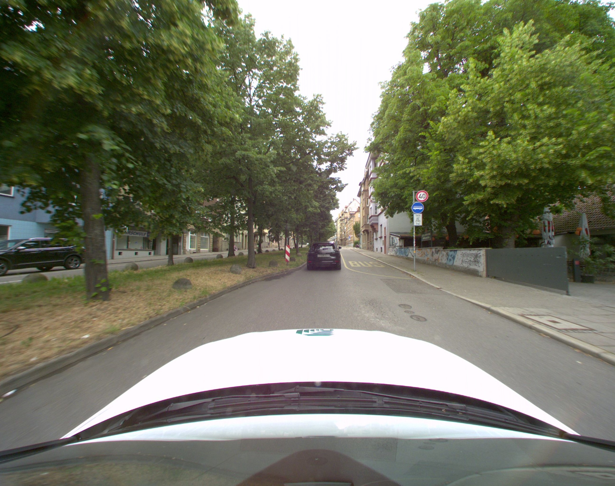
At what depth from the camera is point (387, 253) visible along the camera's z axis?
90.4 ft

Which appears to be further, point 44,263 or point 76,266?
point 76,266

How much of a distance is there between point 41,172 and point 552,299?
10924 mm

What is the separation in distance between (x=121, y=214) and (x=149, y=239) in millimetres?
966

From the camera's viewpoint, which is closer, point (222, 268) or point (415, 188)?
point (222, 268)

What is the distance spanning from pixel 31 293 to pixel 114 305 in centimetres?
283

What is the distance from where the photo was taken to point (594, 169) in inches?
306

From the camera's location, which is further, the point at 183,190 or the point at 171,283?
the point at 171,283

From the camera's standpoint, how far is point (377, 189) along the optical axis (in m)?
15.5

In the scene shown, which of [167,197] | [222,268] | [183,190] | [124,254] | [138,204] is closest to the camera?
[138,204]

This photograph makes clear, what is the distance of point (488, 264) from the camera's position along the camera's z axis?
9.55 m

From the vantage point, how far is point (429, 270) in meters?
12.2

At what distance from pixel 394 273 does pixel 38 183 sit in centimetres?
1205

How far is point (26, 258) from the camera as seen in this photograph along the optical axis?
34.4 feet

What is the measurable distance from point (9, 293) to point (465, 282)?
43.4 ft

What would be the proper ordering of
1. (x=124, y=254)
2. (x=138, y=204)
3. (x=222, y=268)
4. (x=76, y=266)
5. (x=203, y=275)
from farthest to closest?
(x=124, y=254), (x=76, y=266), (x=222, y=268), (x=203, y=275), (x=138, y=204)

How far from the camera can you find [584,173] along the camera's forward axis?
7264mm

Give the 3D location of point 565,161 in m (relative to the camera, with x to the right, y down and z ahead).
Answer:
(9.18, -2.85, 8.33)

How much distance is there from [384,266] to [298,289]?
8.84m

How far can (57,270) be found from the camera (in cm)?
1197

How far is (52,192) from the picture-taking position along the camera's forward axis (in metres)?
4.72

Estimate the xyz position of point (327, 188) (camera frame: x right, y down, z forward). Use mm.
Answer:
(807, -2654, 11616)

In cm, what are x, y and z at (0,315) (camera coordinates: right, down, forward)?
(-539, 127, 398)
